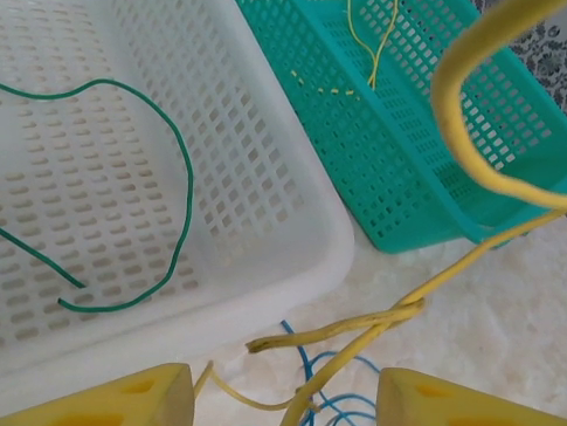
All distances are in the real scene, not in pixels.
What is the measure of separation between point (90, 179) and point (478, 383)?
33.4 cm

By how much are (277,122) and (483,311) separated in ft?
0.920

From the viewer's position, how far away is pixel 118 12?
354 millimetres

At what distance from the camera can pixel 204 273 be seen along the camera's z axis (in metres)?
0.301

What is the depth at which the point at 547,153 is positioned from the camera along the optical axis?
45.6cm

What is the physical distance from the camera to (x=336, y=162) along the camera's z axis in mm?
378

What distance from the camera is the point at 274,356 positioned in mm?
300

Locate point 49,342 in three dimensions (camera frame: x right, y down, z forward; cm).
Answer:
(-12.3, 6.8, 24.0)

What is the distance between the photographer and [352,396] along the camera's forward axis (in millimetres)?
311

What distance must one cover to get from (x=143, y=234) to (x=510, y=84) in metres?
0.397

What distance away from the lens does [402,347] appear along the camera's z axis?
0.353 metres

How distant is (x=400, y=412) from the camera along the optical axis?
0.243 feet

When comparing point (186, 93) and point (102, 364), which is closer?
point (102, 364)

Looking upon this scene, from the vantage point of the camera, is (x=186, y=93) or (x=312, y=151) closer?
(x=312, y=151)

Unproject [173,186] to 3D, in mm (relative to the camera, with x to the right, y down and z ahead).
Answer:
(-76, -18, 318)

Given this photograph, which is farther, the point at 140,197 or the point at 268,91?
the point at 140,197

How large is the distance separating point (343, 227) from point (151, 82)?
0.190 m
